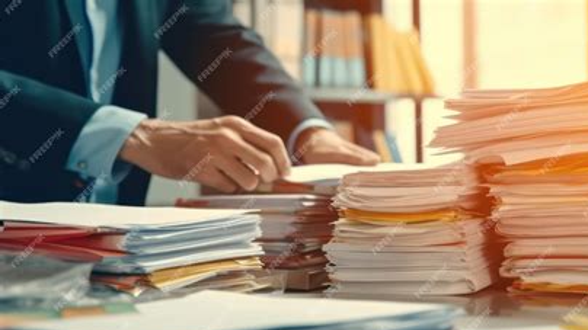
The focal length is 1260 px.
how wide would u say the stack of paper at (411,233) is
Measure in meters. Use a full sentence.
In reality, the stack of paper at (411,233) is 0.225 m wide.
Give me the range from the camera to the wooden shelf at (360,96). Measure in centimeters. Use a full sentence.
The z-distance from the camera to the wooden shelf at (360,96) is 415.2 cm.
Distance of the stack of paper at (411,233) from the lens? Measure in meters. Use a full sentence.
Measured from the camera, the stack of paper at (411,233) is 1.860 m away.
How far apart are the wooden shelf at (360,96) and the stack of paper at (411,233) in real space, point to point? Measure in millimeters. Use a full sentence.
The distance of the wooden shelf at (360,96) from the stack of paper at (411,233) is about 2325 mm.
